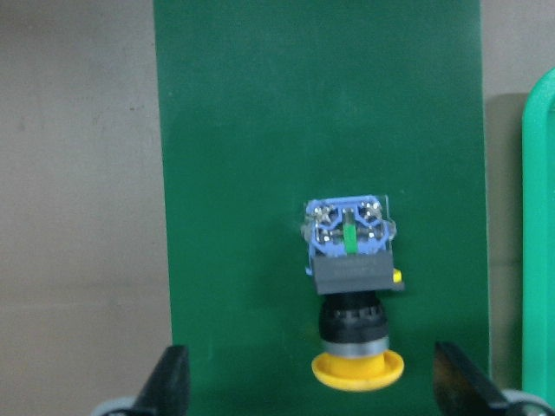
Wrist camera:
How far is the surface at (x=423, y=380) from where the picture was taken (m)? A rough figure will do. 0.19 meters
Tell me the distance from the viewpoint to the surface at (x=330, y=205). (in m) A rough figure will do. 0.17 meters
How long would a straight line from the yellow-capped button at (x=349, y=286) to the surface at (x=231, y=231) be (m)? A rough figure will do. 0.06 meters
Straight-line distance, the surface at (x=423, y=380) to the surface at (x=372, y=161) (m)? A rough figure will do. 0.10 meters
Work out which of the surface at (x=118, y=217) and the surface at (x=381, y=270) is closer to the camera. the surface at (x=381, y=270)
Determine whether the surface at (x=16, y=86) is positioned at a distance of less than 0.1 meters from the camera. no
